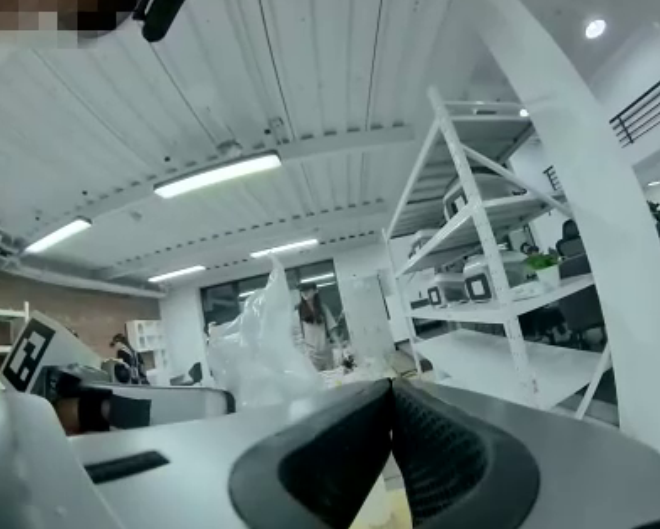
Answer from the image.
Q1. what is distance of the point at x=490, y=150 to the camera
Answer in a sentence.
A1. The z-distance from the camera to the point at x=490, y=150 is 1.21 m.

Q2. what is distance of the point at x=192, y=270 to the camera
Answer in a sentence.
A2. The z-distance from the camera to the point at x=192, y=270 is 4.96 m.

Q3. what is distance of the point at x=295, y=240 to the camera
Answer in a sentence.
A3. The z-distance from the camera to the point at x=295, y=240 is 4.70 m.

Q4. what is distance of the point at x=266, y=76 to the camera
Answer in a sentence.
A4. The z-distance from the camera to the point at x=266, y=76 is 1.68 m.

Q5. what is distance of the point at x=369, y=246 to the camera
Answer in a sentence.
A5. The z-distance from the camera to the point at x=369, y=246 is 5.15 m.

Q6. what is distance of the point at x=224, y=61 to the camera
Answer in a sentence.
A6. The z-distance from the camera to the point at x=224, y=61 is 1.49 m.

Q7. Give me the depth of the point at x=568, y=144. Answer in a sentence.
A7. The camera is separated from the point at x=568, y=144 by 0.68 m.

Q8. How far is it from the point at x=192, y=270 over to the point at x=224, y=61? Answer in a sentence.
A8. The point at x=224, y=61 lies at a distance from the point at x=192, y=270 of about 4.23 m.

